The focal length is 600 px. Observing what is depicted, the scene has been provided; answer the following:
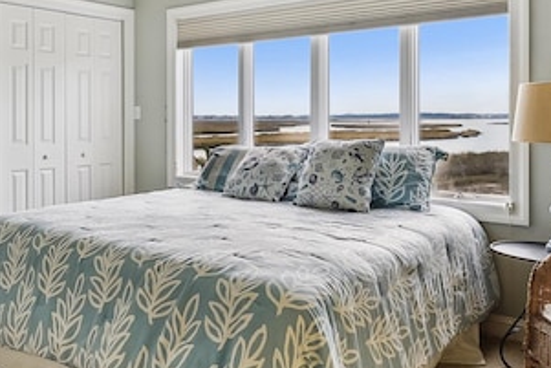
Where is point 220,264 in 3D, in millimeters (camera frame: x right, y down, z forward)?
(-192, 267, 2051)

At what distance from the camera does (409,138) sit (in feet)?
12.5

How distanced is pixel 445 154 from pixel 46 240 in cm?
222

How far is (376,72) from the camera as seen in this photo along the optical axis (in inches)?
153

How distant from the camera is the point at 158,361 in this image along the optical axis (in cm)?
196

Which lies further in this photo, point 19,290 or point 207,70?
point 207,70

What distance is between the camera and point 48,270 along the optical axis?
2347 mm

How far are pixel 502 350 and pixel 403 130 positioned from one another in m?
1.29

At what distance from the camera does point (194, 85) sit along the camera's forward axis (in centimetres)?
472

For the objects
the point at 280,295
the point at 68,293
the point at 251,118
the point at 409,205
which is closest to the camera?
the point at 280,295

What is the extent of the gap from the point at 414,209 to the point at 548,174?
0.67m

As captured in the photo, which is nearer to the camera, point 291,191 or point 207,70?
point 291,191

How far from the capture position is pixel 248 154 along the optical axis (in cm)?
379

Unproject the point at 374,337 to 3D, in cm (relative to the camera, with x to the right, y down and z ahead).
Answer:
(31, 50, 215)

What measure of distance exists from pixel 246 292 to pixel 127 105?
3291 millimetres

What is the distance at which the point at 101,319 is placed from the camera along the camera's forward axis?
2135 mm

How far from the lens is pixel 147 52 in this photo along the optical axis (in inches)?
187

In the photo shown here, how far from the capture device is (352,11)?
381cm

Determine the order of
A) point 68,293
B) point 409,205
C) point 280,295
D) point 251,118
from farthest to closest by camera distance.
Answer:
1. point 251,118
2. point 409,205
3. point 68,293
4. point 280,295

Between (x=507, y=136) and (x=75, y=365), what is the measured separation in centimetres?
256

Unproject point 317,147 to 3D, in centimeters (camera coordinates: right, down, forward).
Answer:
(22, -21, 348)

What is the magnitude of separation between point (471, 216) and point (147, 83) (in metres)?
2.65

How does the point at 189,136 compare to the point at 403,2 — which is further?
the point at 189,136
